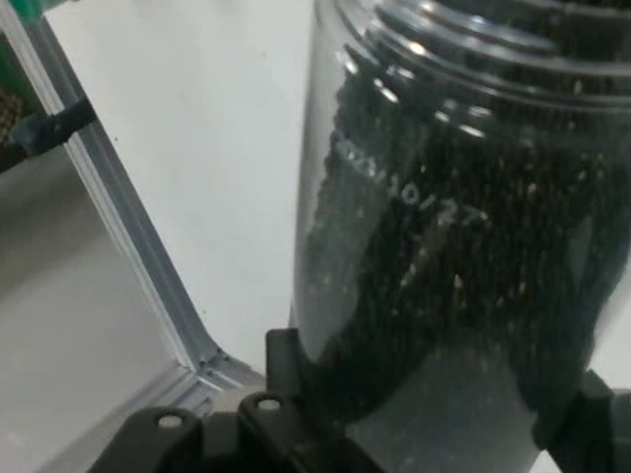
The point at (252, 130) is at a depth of 54.7 centimetres.
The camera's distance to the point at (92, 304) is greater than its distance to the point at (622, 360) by 110.0 centimetres.
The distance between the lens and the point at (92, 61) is 66.5 centimetres.
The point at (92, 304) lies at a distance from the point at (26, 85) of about 76.2 centimetres.
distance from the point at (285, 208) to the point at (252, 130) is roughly 6.2 centimetres
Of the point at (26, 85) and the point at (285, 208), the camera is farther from the point at (26, 85).
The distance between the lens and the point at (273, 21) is 46.2 centimetres.
